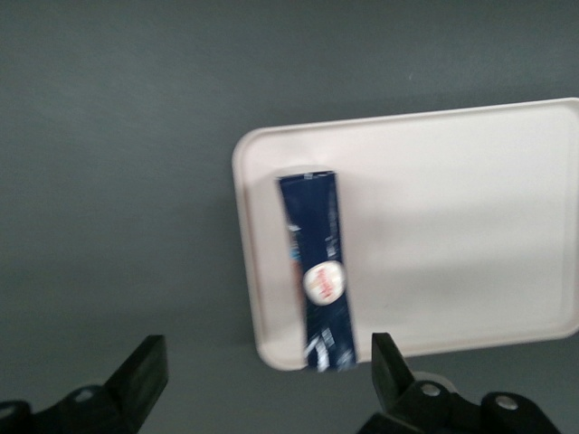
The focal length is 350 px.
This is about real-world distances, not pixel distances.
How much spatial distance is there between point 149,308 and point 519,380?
0.41 m

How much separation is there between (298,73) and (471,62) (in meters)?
0.16

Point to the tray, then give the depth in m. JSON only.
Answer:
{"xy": [471, 226], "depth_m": 0.356}

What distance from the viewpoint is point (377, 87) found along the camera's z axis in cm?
32.2

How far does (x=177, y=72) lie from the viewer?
0.31m

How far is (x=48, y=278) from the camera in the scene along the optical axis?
34.3cm

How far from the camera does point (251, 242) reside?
13.53 inches

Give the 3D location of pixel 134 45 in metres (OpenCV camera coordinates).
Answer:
(-0.138, -0.154, 0.305)

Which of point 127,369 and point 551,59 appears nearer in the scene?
point 127,369

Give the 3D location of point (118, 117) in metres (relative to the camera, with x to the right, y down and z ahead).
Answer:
(-0.156, -0.095, 0.315)

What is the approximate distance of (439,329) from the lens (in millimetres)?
376

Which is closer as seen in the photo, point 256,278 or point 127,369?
point 127,369

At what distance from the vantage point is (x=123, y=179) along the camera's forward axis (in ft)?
1.07

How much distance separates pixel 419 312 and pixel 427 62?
24.8 cm

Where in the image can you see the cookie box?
(317, 269)

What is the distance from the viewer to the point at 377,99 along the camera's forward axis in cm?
32.3

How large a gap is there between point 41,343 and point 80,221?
137mm

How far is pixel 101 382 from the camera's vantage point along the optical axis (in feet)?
1.20
